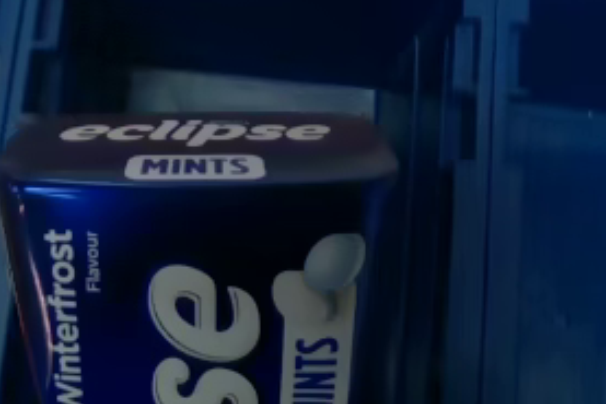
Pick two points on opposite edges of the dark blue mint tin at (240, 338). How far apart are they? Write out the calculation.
True size ≈ 3.0 cm
Endpoints: (29, 341), (357, 337)
Apparent size = sqrt((357 - 29)^2 + (341 - 337)^2) = 328 px
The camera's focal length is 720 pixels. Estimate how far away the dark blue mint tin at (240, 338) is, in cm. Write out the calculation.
Distance = focal length * true size / apparent size = 720 * 3.0 / 328 = 6.6 cm
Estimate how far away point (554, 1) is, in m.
0.162
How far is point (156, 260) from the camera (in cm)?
6.2
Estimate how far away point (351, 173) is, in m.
0.064
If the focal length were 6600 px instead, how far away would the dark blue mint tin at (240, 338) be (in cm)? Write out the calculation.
Distance = focal length * true size / apparent size = 6600 * 3.0 / 328 = 60.4 cm
